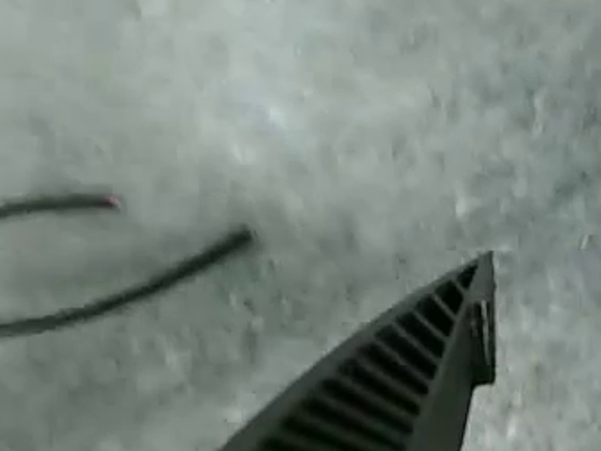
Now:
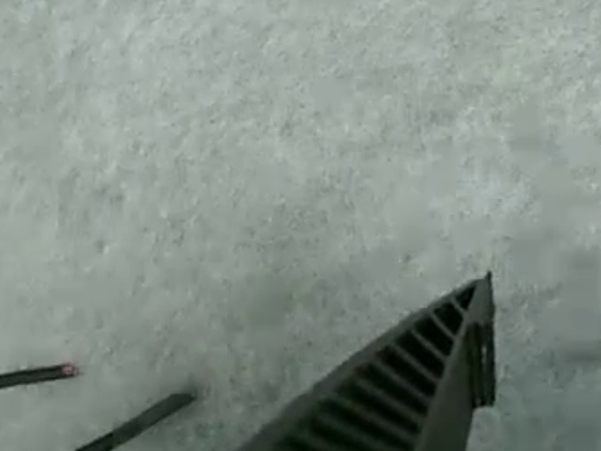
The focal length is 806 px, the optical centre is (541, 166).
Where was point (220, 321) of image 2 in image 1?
[271, 167]
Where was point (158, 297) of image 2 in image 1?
[202, 139]
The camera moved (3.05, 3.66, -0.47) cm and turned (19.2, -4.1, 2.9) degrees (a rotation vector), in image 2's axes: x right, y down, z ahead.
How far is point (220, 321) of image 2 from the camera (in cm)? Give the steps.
Match in image 1: (271, 167)
Lens distortion: small
With the camera's turn undone = (271, 167) rotated by (-19.2, 4.1, -2.9) degrees = (327, 458)
Shift in y = 458 − 321 = 137 px
Pixels from centre = 458 − 166 = 292 px
Depth = (focal length × move down − pixels from centre × move ahead) / shift = (806 × 3.66 − 292 × (-0.47)) / 137 = (2949.96 − (-137.24)) / 137 = 3087.2 / 137 = 22.5 cm
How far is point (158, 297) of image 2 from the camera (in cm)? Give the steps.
Match in image 1: (202, 139)
Lens distortion: small
With the camera's turn undone = (202, 139) rotated by (-19.2, 4.1, -2.9) degrees = (260, 430)
Shift in y = 430 − 297 = 133 px
Pixels from centre = 430 − 166 = 264 px
Depth = (focal length × move down − pixels from centre × move ahead) / shift = (806 × 3.66 − 264 × (-0.47)) / 133 = (2949.96 − (-124.08)) / 133 = 3074.04 / 133 = 23.1 cm
